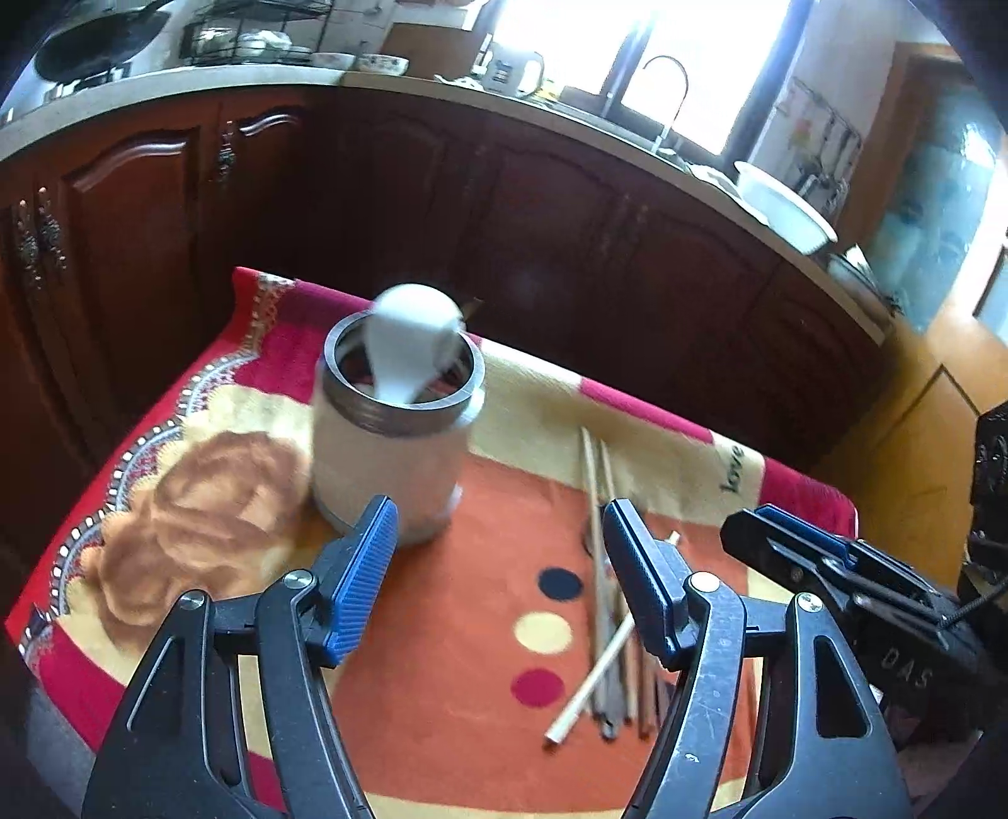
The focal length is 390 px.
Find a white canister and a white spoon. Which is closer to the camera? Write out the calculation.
White canister: pixel (372, 447), depth ≈ 17.8 cm
White spoon: pixel (411, 328), depth ≈ 20.9 cm
Comparison: 17.8 < 20.9
Closer to the camera: white canister
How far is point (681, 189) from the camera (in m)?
0.718
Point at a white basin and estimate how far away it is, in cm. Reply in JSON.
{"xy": [789, 214], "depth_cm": 72.6}
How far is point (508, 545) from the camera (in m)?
0.277
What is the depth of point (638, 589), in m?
0.080
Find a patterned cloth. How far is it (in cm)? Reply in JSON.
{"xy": [201, 501], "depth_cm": 21.4}
